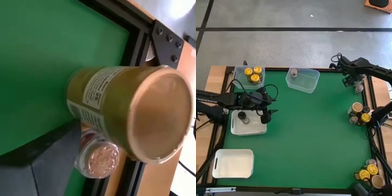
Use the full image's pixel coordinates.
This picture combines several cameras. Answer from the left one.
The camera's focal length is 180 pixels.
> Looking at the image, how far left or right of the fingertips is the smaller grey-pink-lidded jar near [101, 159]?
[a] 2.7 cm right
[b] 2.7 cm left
b
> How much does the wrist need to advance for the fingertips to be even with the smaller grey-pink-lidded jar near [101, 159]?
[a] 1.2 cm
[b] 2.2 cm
b
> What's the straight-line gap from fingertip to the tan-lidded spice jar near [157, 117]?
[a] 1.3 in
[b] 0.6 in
b
